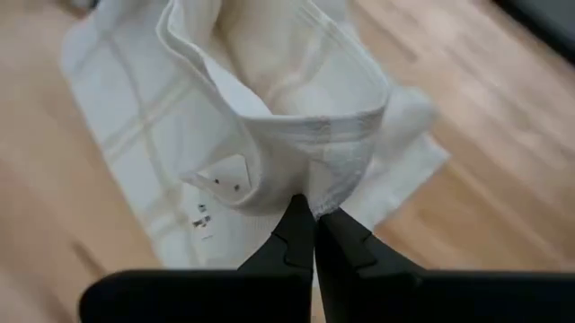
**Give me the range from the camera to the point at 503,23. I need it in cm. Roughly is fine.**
About 42 centimetres from the camera.

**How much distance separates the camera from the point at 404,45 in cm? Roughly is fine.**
It's roughly 37 centimetres from the lens.

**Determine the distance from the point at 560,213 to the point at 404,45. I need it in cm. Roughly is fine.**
Roughly 26 centimetres in a straight line.

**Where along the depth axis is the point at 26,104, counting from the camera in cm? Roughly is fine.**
Close to 25 centimetres.

